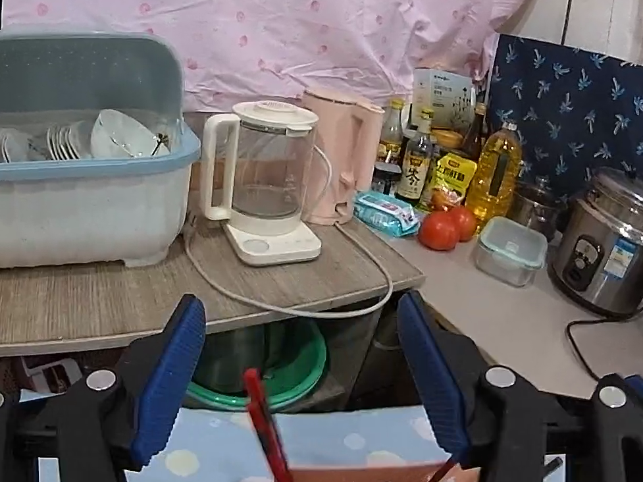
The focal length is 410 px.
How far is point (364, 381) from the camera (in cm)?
90.8
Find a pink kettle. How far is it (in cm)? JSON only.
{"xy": [351, 122], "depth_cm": 70.6}
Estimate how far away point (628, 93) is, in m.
0.745
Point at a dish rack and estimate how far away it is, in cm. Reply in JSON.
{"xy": [40, 212], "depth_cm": 42.6}
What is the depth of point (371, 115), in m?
0.683
